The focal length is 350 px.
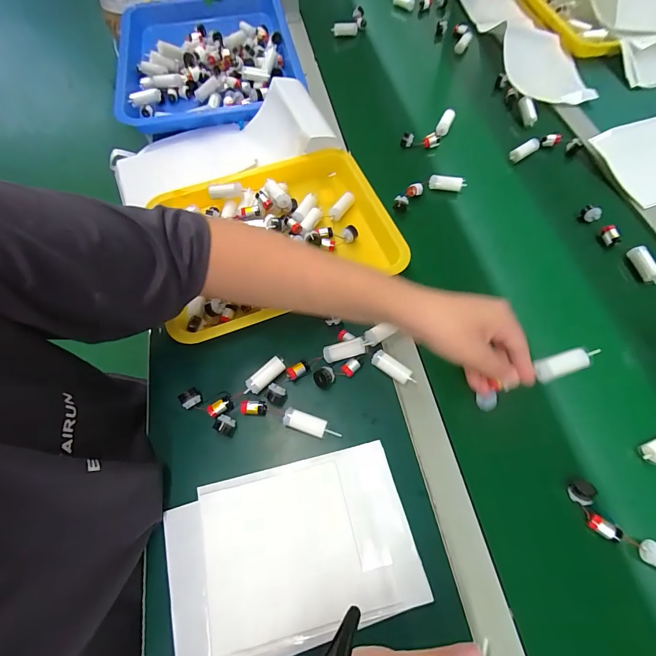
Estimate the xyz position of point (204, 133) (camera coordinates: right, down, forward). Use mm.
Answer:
(-229, -361, 640)

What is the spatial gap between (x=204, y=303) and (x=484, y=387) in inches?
13.89

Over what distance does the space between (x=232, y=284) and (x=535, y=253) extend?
48.5cm

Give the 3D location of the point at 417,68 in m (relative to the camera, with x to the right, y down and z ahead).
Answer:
(0.244, -0.708, 0.942)

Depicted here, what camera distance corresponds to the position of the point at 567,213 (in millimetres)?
556

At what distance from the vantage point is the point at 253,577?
342 mm

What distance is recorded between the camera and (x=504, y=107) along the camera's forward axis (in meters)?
0.68

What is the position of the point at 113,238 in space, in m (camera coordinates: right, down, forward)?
(-0.171, -0.072, 0.275)

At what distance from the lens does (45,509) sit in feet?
0.78

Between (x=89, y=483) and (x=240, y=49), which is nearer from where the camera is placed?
(x=89, y=483)

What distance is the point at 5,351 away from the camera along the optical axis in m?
0.23

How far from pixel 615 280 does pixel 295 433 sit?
51.5 cm

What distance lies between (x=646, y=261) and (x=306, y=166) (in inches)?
20.43

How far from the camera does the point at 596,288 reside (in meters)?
0.52

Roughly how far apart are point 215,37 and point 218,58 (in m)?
0.10

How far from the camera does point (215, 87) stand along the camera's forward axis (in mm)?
668

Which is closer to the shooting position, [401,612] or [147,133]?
[401,612]

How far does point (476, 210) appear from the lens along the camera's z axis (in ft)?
1.90

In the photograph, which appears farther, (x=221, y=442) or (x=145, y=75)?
(x=145, y=75)

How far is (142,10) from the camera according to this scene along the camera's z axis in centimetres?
82.9

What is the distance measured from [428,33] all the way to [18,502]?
119.7 centimetres

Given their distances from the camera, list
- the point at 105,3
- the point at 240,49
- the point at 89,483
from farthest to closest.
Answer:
the point at 105,3 → the point at 240,49 → the point at 89,483

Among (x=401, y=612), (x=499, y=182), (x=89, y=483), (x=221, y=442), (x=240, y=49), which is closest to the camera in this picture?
(x=89, y=483)
